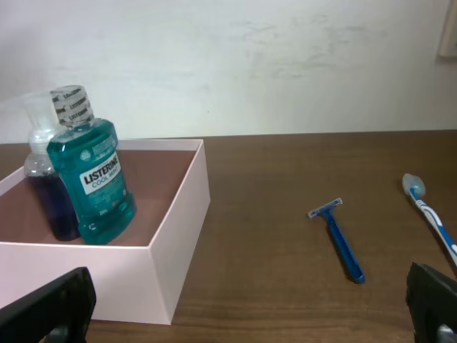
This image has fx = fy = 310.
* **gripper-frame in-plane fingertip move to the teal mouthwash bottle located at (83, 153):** 15.7 cm to the left, 3.9 cm down
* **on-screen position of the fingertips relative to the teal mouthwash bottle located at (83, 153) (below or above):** below
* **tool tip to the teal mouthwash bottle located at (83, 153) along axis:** 20.8 cm
